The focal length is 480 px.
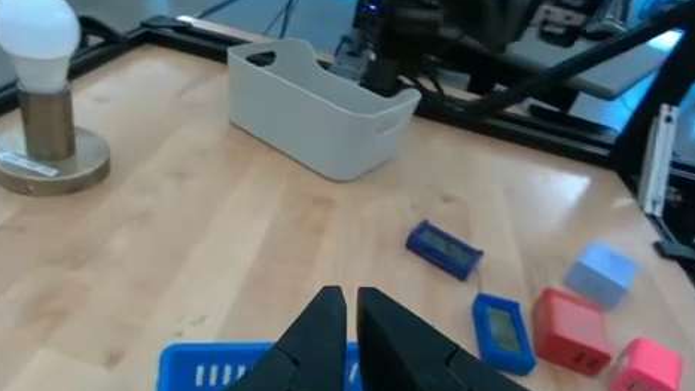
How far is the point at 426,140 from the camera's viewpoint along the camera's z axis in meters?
0.674

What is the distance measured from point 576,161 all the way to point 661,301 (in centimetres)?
30.9

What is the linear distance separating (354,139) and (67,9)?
0.897ft

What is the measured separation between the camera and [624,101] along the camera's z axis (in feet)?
2.753

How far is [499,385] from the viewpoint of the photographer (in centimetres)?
6.4

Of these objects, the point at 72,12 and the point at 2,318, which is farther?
the point at 72,12

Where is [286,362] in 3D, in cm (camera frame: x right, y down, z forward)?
(-0.9, 2.4, 6.8)

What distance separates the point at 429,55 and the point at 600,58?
0.746 feet

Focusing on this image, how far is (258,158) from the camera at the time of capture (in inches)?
20.52

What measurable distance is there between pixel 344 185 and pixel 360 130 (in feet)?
0.214

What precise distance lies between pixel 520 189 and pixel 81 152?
1.627 feet

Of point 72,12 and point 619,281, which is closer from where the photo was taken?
point 72,12

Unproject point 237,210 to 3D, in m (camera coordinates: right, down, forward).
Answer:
(-0.101, 0.014, 0.434)

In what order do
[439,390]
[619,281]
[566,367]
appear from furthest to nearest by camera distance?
1. [619,281]
2. [566,367]
3. [439,390]

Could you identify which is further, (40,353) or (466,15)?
(466,15)

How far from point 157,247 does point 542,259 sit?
36.7cm

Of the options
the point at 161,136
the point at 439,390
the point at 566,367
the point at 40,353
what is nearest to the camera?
the point at 439,390

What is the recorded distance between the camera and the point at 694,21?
2.092 feet

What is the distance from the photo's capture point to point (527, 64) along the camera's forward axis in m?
0.918

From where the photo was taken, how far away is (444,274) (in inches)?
16.99

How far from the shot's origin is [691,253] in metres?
0.569

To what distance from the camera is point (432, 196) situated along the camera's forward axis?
21.51 inches

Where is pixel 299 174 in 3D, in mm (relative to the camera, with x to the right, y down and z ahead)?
(-52, -22, 516)
